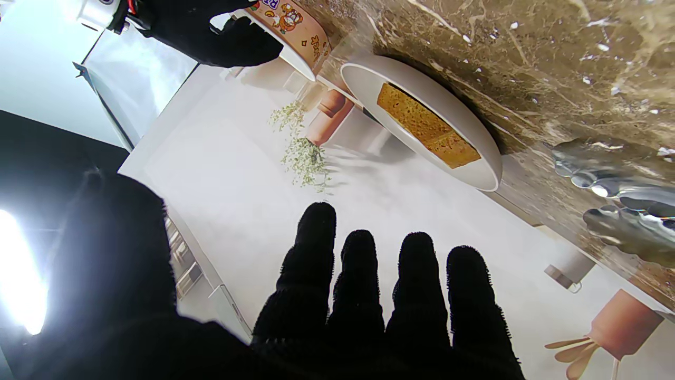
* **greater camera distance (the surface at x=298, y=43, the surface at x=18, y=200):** the surface at x=18, y=200
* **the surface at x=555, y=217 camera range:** 41 cm
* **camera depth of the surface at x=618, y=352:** 46 cm
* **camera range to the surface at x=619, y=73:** 14 cm
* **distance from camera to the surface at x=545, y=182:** 33 cm
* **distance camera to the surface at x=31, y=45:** 256 cm
